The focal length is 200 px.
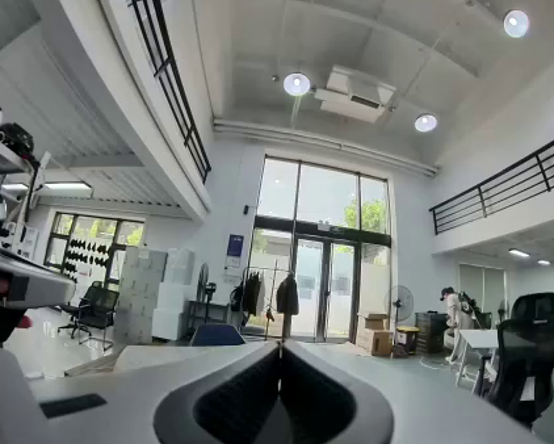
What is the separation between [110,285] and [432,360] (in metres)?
7.184

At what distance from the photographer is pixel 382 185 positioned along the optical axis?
549.2cm

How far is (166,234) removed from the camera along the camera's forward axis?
4.114m

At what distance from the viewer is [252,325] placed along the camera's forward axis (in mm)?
3833

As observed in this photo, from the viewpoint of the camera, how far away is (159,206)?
13.854 feet

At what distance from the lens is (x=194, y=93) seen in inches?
134.50

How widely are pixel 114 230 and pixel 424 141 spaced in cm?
922.5

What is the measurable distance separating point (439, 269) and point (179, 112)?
22.592ft

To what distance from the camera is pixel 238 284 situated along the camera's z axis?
392.2 centimetres

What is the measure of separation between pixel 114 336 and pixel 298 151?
19.644 feet

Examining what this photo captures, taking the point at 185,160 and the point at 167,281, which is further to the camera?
the point at 167,281

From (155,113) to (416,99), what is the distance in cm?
569.3

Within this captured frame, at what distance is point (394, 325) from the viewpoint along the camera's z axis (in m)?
3.769

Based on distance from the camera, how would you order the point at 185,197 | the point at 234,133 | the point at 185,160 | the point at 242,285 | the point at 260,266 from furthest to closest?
the point at 234,133 → the point at 260,266 → the point at 242,285 → the point at 185,197 → the point at 185,160

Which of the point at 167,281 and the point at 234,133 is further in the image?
the point at 234,133

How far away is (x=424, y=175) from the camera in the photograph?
529.8 cm

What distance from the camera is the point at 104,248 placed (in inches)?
162.56

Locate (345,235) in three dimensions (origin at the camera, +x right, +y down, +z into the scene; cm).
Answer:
(173.1, 32.6, 479.9)

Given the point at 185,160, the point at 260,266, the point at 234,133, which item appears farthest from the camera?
the point at 234,133

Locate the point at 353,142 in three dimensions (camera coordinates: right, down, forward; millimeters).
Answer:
(1986, -2121, 4900)

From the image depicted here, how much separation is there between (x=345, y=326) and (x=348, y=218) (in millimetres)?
2697

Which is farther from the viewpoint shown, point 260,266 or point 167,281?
point 260,266

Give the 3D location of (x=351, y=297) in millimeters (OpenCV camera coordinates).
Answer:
(1783, 1787, 4333)
